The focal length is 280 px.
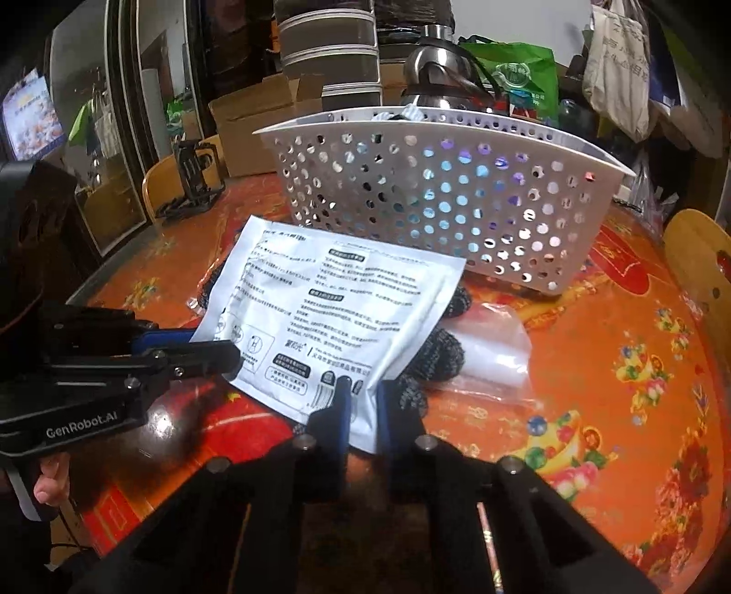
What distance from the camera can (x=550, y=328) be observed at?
172 mm

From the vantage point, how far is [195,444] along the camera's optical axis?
133 millimetres

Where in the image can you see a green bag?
(516, 73)

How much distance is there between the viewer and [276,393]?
0.459ft

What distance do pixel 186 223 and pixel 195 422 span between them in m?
0.364

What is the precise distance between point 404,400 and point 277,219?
0.299 metres

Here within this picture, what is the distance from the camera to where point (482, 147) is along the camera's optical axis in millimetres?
129

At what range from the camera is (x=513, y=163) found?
127mm

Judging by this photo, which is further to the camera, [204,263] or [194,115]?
[194,115]

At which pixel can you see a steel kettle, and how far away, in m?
[434,78], 0.305 m

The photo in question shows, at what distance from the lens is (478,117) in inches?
10.08

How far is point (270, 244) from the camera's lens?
0.583ft

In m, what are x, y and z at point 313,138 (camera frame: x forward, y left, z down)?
(0.174, 0.037, -0.127)

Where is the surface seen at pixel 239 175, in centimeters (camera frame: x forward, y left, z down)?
(51.0, 26.8, -29.5)

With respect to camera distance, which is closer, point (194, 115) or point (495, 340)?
point (495, 340)

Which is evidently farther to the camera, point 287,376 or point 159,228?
point 159,228

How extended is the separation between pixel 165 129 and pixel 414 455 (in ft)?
4.948

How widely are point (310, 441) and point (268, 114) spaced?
0.533 m

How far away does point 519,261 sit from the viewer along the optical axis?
17.5cm
